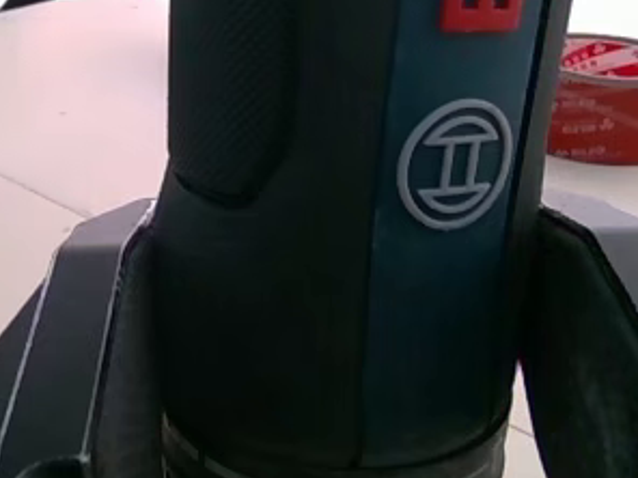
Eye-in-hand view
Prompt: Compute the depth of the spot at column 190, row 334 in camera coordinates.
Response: approx. 8.0 cm

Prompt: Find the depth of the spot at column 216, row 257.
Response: approx. 7.5 cm

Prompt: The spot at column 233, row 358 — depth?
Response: approx. 7.8 cm

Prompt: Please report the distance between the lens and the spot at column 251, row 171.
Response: approx. 7.1 cm

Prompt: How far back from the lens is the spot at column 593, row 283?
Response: approx. 7.4 cm

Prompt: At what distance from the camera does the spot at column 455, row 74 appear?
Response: approx. 6.8 cm

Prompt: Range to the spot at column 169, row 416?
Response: approx. 8.6 cm

